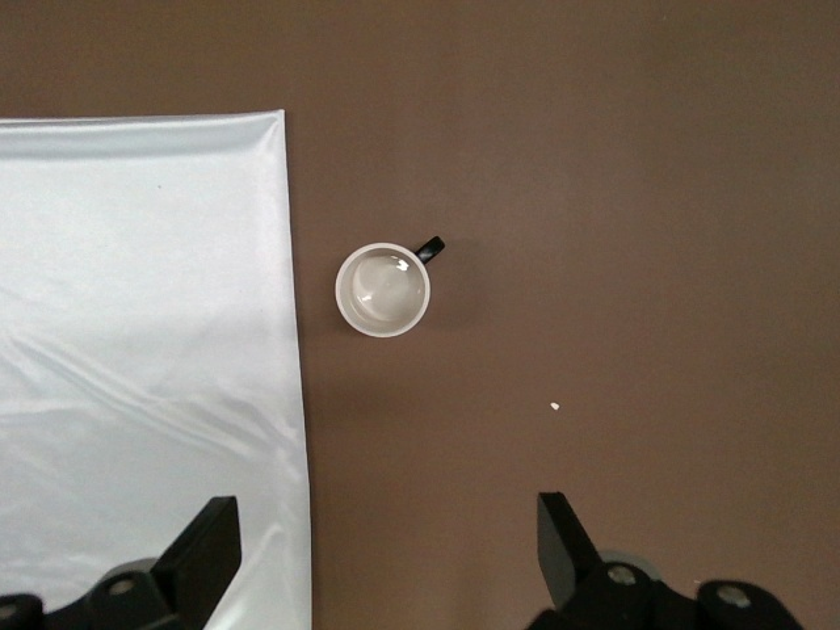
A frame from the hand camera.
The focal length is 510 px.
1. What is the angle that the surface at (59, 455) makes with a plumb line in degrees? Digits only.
89
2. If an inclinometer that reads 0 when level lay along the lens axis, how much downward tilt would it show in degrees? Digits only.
85
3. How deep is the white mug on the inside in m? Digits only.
0.069
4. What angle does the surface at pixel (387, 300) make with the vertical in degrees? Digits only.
89
